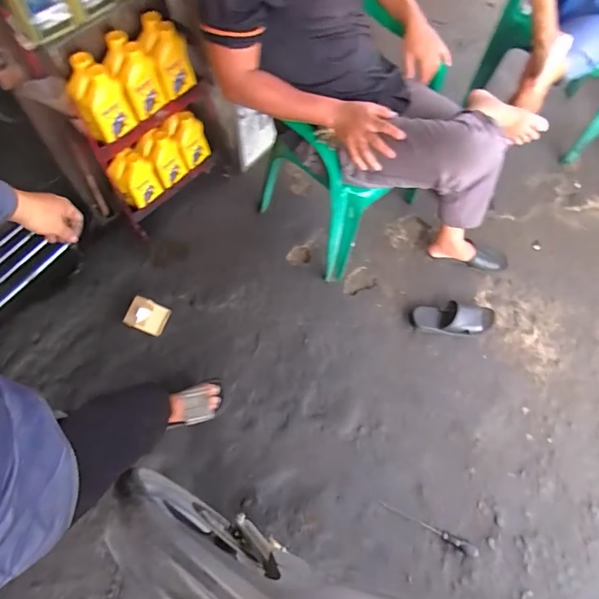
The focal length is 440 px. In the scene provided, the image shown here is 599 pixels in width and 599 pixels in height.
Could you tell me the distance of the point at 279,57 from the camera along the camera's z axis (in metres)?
0.946

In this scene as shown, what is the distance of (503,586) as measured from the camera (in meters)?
1.202

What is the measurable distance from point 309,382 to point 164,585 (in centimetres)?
83.3

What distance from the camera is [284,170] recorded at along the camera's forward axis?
5.645 ft

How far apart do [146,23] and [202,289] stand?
2.581ft

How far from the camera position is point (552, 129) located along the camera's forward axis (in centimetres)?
182.5

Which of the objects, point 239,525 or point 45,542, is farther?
point 239,525

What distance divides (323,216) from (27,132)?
4.254ft

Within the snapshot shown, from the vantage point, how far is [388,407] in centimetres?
136.7

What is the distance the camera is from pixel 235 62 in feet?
3.032

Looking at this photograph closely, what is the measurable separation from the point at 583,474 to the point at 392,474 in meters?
0.578

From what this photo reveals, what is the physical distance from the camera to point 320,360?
142.9 centimetres

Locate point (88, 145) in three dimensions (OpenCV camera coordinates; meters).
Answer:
(-0.615, -0.447, 1.274)

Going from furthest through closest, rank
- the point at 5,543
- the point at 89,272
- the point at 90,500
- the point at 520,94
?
1. the point at 89,272
2. the point at 520,94
3. the point at 90,500
4. the point at 5,543

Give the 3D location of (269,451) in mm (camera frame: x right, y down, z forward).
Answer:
(-89, 458, 1319)

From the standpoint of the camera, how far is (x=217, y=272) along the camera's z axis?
5.057ft

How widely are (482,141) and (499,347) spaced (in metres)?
0.831

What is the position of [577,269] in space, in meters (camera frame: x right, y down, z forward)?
(1.024, -0.109, 1.616)

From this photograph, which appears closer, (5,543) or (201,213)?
(5,543)

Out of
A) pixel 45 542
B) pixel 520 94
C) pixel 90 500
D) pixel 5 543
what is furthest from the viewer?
pixel 520 94

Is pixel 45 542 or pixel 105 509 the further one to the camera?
pixel 105 509

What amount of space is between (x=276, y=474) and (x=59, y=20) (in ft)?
4.016

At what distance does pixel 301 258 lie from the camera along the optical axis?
1583 mm
